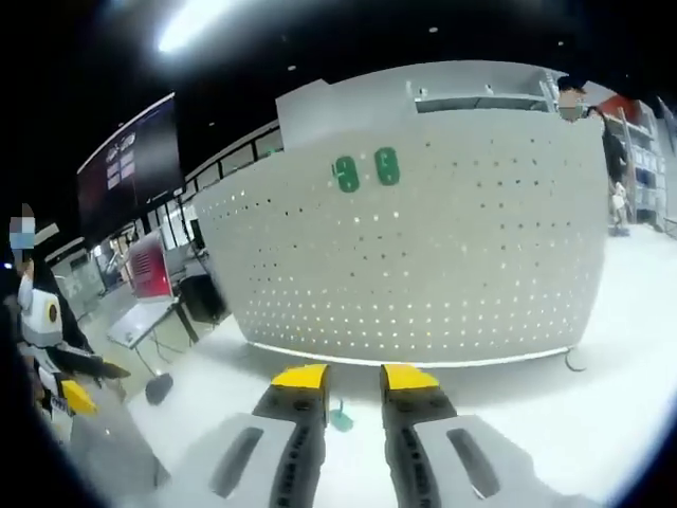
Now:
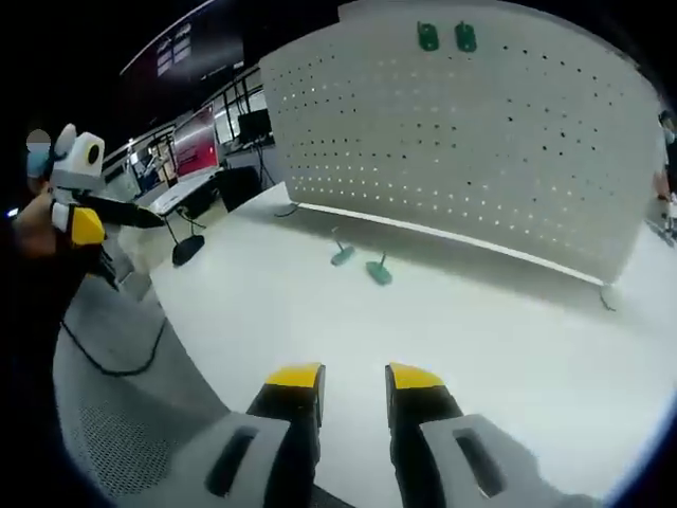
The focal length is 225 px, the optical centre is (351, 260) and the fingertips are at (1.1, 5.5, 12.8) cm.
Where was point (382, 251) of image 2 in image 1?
[339, 396]
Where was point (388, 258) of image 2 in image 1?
[346, 404]
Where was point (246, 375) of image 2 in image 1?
out of view
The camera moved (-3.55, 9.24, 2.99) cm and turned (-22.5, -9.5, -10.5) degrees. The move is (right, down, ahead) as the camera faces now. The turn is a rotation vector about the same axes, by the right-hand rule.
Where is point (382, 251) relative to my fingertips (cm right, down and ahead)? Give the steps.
In image 1: (339, 396)
Lens distortion: too large to triangulate
Estimated depth ≈ 34.2 cm
Right of the camera = (x - centre x) × depth / focal length = (382 - 351) × 34.2 / 225 = 4.7 cm
Down from the camera = (y - centre y) × depth / focal length = (251 - 260) × 34.2 / 225 = -1.4 cm
Offset = (right, down, depth) - fingertips = (4.7, -1.4, 34.2) - (1.1, 5.5, 12.8) = (3.6, -6.9, 21.4) cm
Between the fingers? no
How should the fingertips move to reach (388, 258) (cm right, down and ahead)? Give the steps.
In image 1: (346, 404)
Lens distortion: too large to triangulate
Estimated depth ≈ 32.8 cm
Right of the camera = (x - centre x) × depth / focal length = (388 - 351) × 32.8 / 225 = 5.4 cm
Down from the camera = (y - centre y) × depth / focal length = (258 - 260) × 32.8 / 225 = -0.3 cm
Offset = (right, down, depth) - fingertips = (5.4, -0.3, 32.8) - (1.1, 5.5, 12.8) = (4.3, -5.8, 20.0) cm
Between the fingers? no
